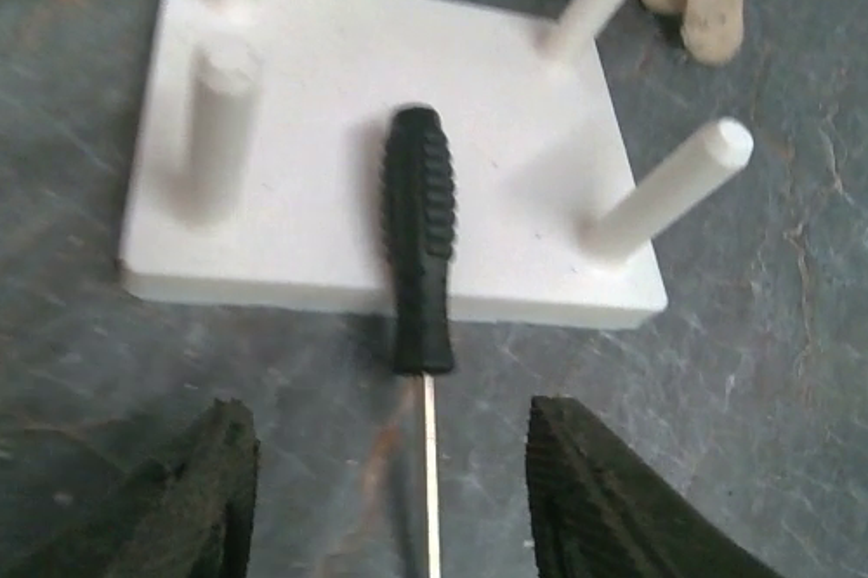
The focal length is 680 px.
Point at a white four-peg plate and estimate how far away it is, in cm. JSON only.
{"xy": [334, 134], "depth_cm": 20.9}
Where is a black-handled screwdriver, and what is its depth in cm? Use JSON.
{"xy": [419, 231], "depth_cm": 17.9}
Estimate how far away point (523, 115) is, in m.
0.24
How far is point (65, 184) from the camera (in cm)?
19.2
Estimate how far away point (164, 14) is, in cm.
21.4
